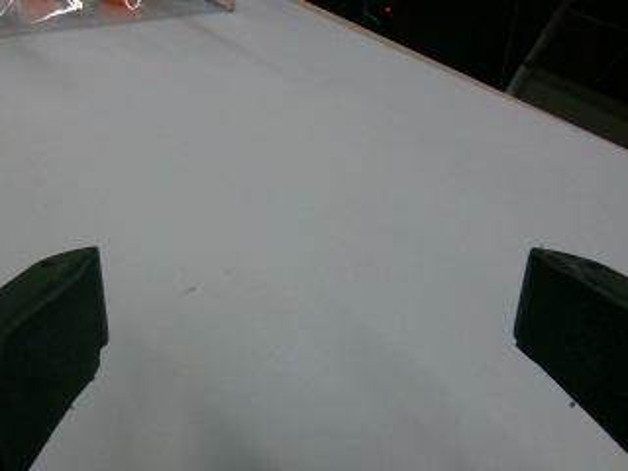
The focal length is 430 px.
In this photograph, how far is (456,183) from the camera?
28.8 centimetres

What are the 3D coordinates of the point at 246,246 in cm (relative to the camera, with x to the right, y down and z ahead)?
(-3.2, 0.5, 19.7)

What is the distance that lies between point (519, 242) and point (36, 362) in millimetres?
253

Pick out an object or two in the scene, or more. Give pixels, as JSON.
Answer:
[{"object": "bag", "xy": [53, 10]}]

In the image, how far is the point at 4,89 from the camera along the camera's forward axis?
23.7cm

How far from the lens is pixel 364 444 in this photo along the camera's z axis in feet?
0.47

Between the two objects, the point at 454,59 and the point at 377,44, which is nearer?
the point at 377,44

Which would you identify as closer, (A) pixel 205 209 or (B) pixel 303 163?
(A) pixel 205 209

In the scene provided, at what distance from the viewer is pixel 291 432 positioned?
14.0 cm

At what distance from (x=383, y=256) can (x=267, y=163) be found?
0.09m

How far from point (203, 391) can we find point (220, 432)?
0.01 meters

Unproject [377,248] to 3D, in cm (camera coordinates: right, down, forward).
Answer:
(3.2, 0.6, 22.0)

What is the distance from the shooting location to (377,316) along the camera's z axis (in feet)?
0.61

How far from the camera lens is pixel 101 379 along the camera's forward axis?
134 millimetres

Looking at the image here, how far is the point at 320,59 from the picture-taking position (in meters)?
0.39

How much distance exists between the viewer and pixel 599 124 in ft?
4.77

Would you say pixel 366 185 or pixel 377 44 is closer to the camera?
pixel 366 185

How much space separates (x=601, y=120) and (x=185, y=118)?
1568 millimetres
